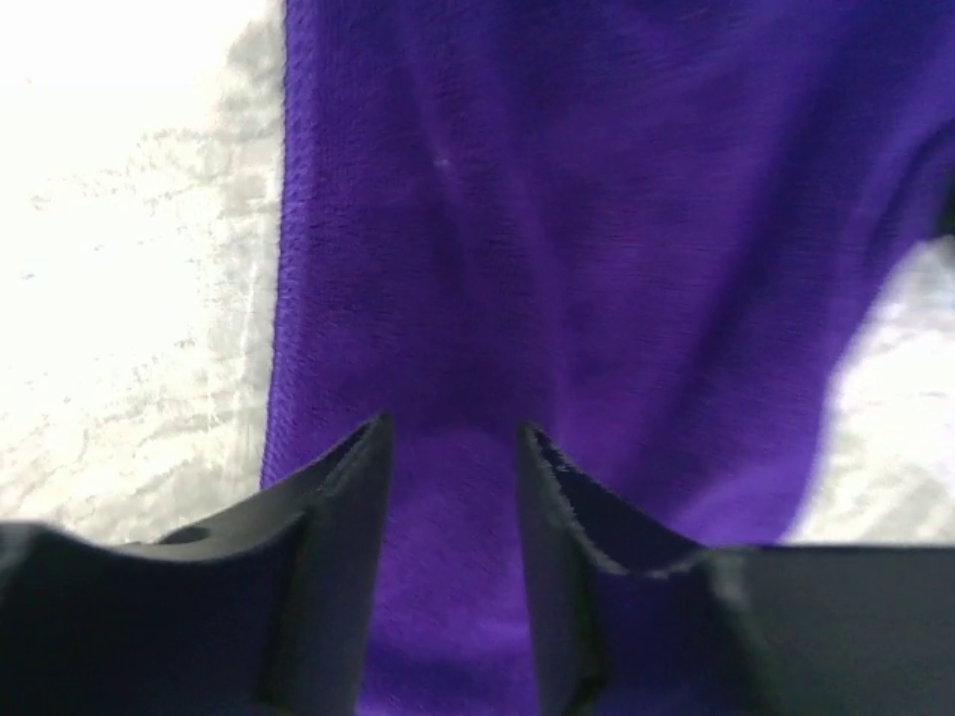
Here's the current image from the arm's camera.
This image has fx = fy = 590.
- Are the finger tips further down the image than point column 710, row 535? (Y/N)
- N.
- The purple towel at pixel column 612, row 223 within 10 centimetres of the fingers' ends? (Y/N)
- Y.
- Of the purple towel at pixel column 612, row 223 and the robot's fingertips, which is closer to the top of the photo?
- The purple towel at pixel column 612, row 223.
